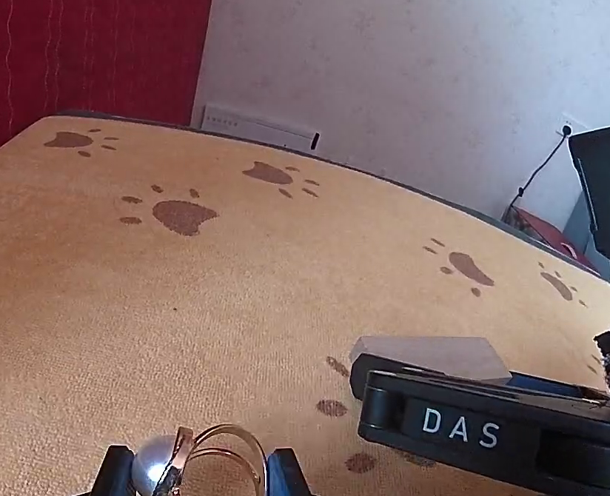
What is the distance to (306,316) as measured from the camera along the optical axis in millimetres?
226

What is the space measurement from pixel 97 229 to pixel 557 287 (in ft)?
1.34

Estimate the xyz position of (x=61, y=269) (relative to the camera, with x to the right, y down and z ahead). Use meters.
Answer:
(-0.116, 0.007, 0.198)

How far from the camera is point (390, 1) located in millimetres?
1377

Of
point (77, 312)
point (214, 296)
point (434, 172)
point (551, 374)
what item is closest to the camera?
point (77, 312)

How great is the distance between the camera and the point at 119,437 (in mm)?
134

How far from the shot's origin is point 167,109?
1.06 metres

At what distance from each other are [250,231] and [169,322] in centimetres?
10.3

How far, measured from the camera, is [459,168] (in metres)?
1.63

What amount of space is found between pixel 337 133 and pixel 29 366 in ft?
5.02

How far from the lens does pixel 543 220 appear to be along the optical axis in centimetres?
165.0

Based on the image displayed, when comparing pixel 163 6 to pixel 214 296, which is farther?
pixel 163 6

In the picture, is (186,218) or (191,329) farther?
(186,218)

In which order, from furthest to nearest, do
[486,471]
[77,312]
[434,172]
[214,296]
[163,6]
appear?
[434,172] → [163,6] → [214,296] → [77,312] → [486,471]

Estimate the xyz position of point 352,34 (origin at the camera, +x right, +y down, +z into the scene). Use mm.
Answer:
(193, -724, 1428)

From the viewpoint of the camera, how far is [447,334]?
259 mm

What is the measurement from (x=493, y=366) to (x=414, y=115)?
1493mm

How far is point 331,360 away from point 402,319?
67mm

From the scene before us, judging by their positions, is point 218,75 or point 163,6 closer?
point 163,6

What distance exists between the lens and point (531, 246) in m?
0.48

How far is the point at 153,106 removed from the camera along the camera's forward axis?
2.875 ft

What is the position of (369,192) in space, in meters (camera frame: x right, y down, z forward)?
(0.059, -0.051, 0.410)
